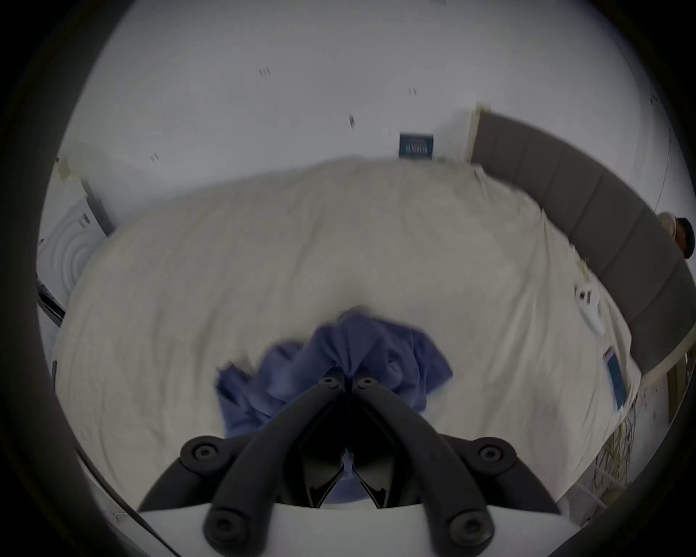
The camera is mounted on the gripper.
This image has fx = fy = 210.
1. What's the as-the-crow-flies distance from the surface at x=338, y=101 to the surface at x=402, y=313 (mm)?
about 861 millimetres
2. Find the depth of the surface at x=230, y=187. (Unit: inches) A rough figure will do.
about 27 inches
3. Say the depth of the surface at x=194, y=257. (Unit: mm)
about 396 millimetres
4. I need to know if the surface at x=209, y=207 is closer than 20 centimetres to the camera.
nope
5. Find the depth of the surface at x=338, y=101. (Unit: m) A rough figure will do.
about 0.64 metres
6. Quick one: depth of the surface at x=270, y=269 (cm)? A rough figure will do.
about 36 centimetres
